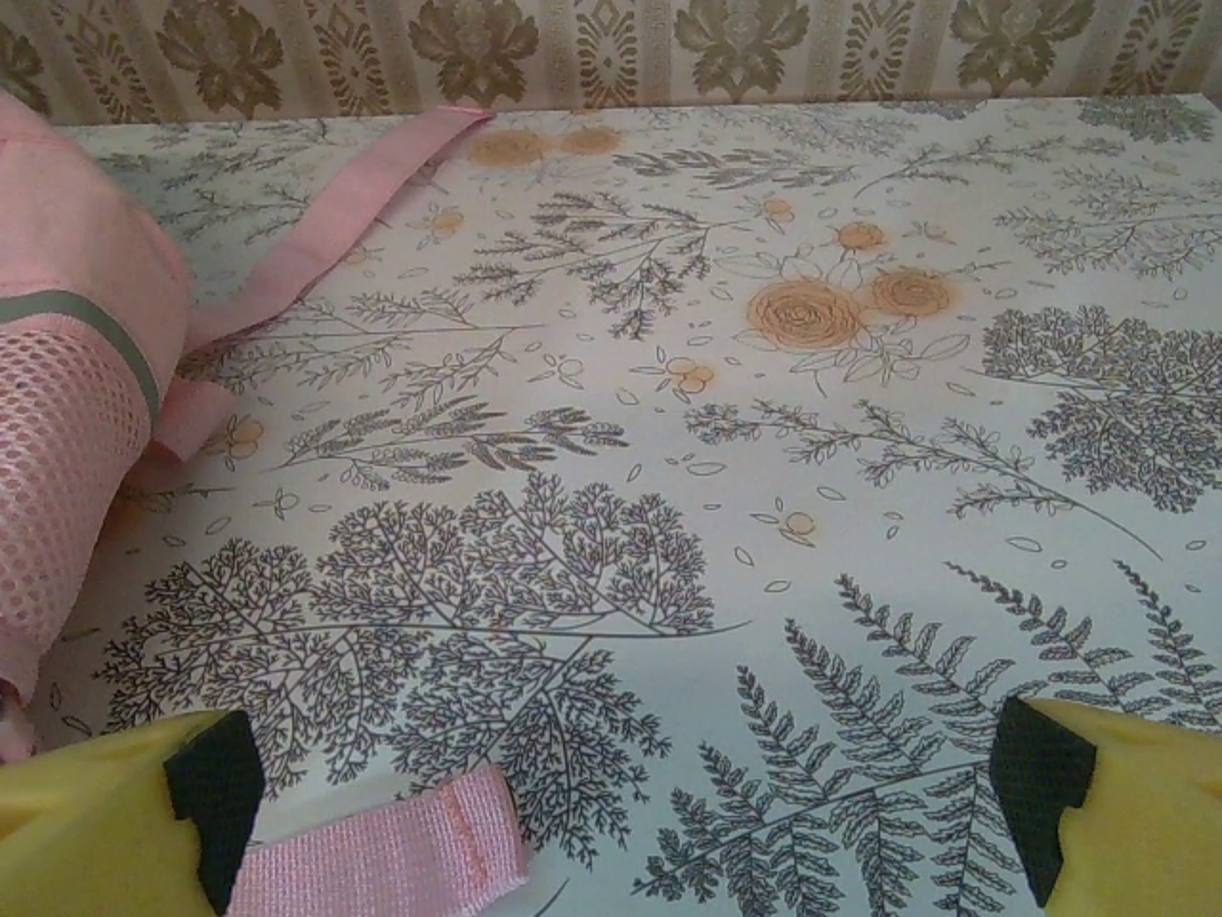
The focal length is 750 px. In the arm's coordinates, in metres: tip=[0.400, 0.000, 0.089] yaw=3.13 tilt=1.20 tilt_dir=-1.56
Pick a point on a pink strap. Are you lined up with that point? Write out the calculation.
Pink strap: pixel (440, 854)
Where the gripper would land if it went straight down: (643, 895)
Offset right in the image ≈ -0.042 m
Offset up in the image ≈ 0.009 m
Image right, in the arm's axes = (cos(yaw), sin(yaw)) = (cos(3.13), sin(3.13)) = (-1.000, 0.012)
Image up, in the arm's axes = (-sin(yaw), cos(yaw)) = (-0.012, -1.000)
Move = offset right * image right + offset up * image up = -0.042 * (-1.000, 0.012) + 0.009 * (-0.012, -1.000) = (0.042, -0.010) m
Target = tip + move = (0.400, 0.000) + (0.042, -0.010) = (0.442, -0.010) m
Distance to move = sqrt(0.042^2 + (-0.010)^2) = 0.043 m
Lined up (within 0.02 m)? 0.043 >= 0.02, so no
